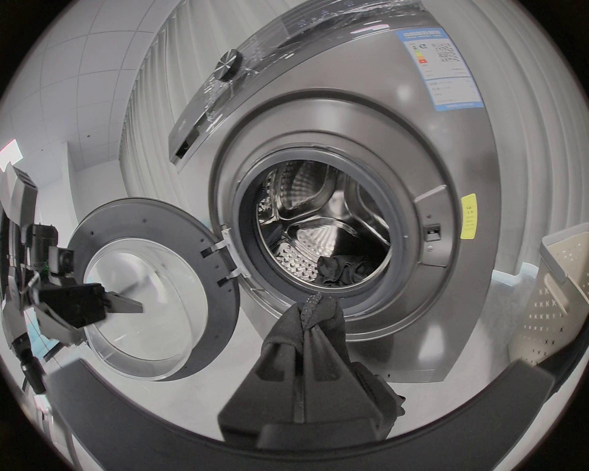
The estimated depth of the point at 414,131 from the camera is 12.6 cm.
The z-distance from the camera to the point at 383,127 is 14.5 cm.
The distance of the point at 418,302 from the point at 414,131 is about 24.2 cm.
